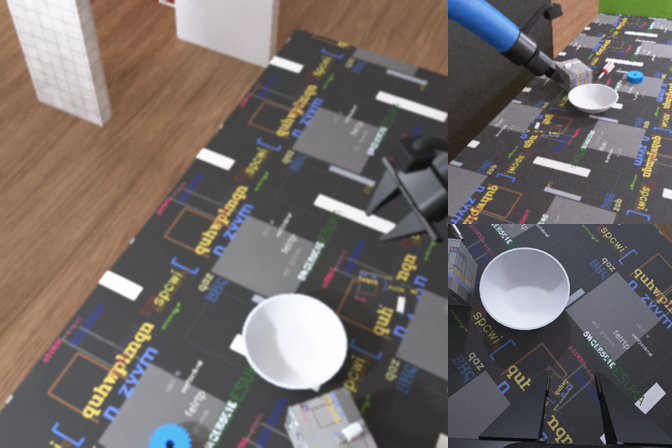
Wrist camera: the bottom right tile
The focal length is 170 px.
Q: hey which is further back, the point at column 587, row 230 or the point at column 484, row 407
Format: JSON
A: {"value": "point at column 587, row 230"}
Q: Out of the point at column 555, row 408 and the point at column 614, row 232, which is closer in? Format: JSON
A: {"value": "point at column 555, row 408"}
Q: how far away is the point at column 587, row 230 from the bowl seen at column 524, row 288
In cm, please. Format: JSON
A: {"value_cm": 17.3}
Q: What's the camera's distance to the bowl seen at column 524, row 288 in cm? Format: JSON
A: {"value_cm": 30.2}
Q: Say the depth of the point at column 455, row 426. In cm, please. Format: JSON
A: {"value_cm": 25.7}
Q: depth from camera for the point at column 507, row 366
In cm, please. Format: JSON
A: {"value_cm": 27.9}
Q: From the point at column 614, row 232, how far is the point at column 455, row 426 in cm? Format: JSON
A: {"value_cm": 43.5}
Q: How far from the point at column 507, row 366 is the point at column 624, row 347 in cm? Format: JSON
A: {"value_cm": 19.8}
